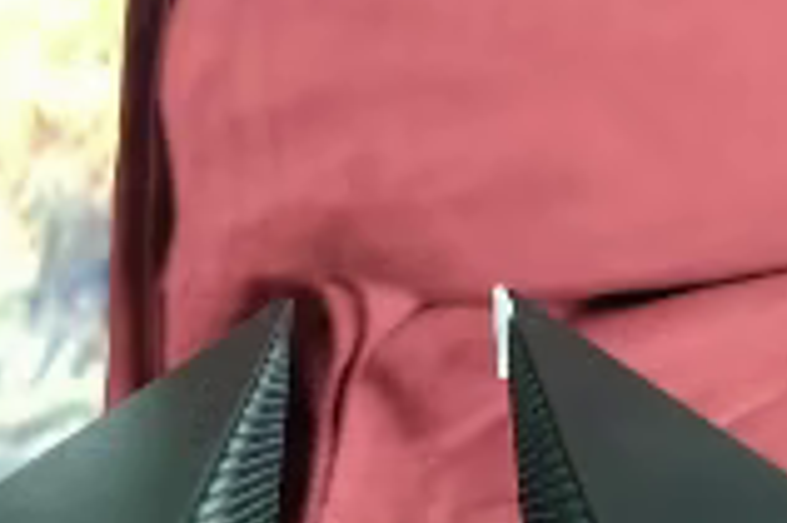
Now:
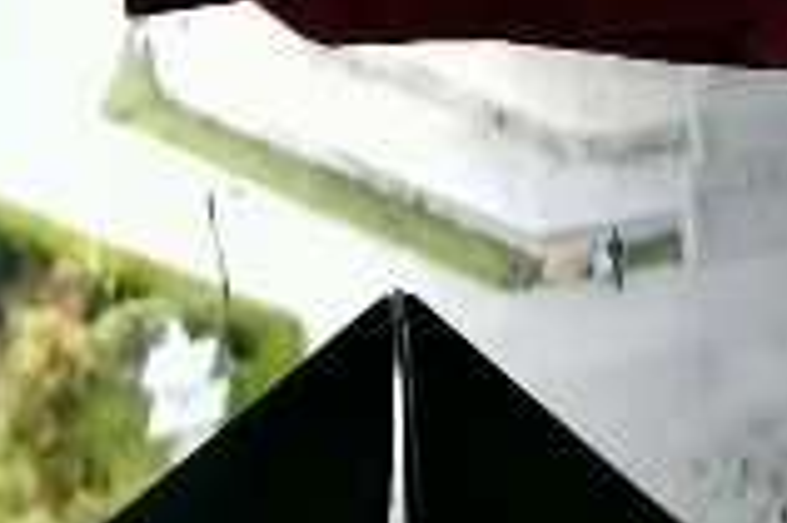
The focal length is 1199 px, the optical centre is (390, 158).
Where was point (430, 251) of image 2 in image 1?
out of view
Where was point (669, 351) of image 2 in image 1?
out of view
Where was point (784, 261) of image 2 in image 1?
out of view
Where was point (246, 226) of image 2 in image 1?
out of view
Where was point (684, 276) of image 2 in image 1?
out of view
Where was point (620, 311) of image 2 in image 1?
out of view
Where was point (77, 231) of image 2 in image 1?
out of view
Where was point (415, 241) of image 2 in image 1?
out of view
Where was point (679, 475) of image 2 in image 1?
out of view
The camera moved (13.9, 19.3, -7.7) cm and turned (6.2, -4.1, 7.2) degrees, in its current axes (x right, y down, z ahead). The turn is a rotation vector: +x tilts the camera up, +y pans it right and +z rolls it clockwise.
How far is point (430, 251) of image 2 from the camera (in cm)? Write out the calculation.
Match in image 1: out of view, so can't triangulate
Estimated depth ≈ 43.3 cm
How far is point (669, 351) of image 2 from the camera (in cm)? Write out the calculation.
Match in image 1: out of view, so can't triangulate
Estimated depth ≈ 49.7 cm
